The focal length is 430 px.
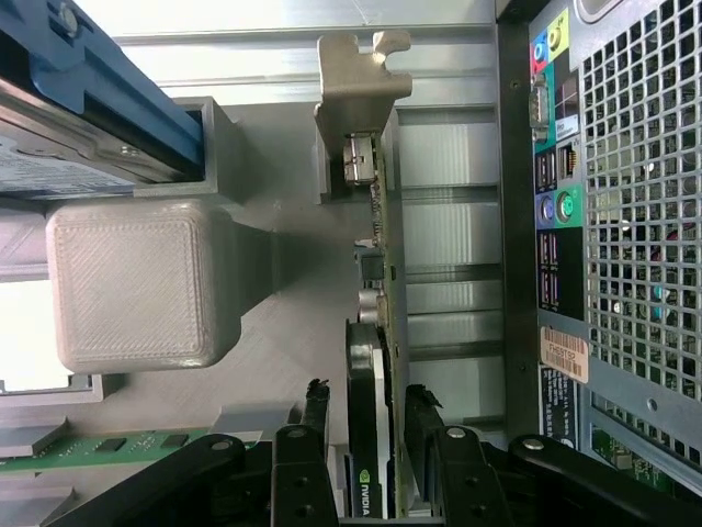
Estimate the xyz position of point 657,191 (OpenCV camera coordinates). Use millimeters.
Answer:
(92, -23, 128)

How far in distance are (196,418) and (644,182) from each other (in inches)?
8.26

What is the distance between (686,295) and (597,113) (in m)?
0.071

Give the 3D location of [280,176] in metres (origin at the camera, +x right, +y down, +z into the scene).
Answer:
(-0.034, -0.045, 0.209)

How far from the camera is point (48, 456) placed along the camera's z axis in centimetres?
18.8

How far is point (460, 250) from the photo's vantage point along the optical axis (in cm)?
22.0

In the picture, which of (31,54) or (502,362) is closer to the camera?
(31,54)

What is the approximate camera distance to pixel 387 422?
138mm

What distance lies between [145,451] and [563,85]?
9.30 inches

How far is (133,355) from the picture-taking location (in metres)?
0.070

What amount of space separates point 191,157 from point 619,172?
0.150 meters

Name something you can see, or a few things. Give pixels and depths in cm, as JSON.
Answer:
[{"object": "gpu", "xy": [364, 450], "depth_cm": 13.9}]

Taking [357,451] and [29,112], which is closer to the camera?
[29,112]

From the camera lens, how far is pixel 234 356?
211 millimetres

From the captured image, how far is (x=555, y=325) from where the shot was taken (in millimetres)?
188

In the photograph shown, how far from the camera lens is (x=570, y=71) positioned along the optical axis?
0.546ft

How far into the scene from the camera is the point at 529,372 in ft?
0.682

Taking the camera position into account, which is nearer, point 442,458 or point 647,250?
point 442,458
